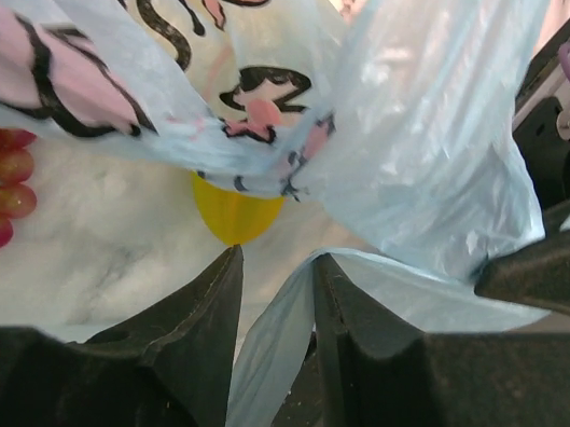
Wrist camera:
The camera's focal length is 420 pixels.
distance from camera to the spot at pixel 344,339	73 mm
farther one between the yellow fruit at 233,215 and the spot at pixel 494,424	The yellow fruit at 233,215
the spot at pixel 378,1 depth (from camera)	113 mm
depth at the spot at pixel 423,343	33 mm
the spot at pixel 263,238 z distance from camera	289 mm
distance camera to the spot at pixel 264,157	140 mm
